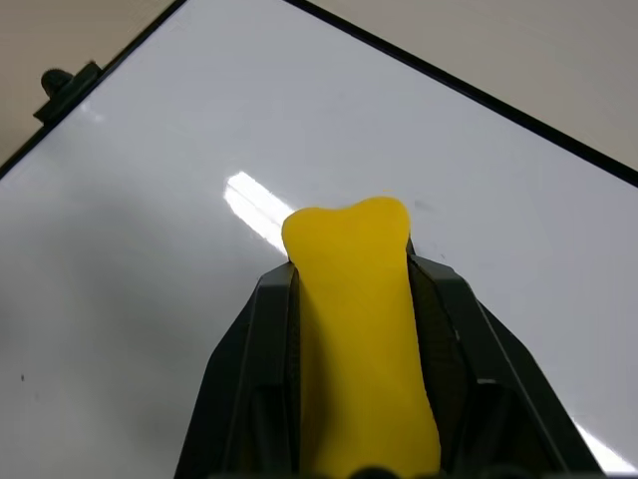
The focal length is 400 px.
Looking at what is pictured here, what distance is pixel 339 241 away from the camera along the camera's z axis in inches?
3.85

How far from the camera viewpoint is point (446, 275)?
82mm

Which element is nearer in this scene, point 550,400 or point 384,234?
point 550,400

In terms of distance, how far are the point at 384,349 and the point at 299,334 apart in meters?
0.02

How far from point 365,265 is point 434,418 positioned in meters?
0.04

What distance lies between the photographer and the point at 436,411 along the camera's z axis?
7.4 cm

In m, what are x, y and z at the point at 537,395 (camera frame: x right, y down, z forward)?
(0.035, 0.025, 0.061)

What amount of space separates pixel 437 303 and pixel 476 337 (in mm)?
11

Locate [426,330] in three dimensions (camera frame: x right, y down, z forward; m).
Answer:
(0.023, 0.019, 0.081)

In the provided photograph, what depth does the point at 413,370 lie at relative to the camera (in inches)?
3.26

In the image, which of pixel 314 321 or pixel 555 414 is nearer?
pixel 555 414

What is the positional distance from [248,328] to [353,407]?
2.9 cm

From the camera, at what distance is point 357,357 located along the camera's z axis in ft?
0.28

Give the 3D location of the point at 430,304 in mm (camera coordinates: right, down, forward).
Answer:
(24, 13, 80)

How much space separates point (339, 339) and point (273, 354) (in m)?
0.03

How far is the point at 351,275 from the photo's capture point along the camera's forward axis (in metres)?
0.09

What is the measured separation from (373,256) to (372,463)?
0.04 metres

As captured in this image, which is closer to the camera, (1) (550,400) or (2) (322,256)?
(1) (550,400)

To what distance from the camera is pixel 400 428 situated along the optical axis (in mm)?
77

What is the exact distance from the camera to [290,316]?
7.5cm

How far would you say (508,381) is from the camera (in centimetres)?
6.2
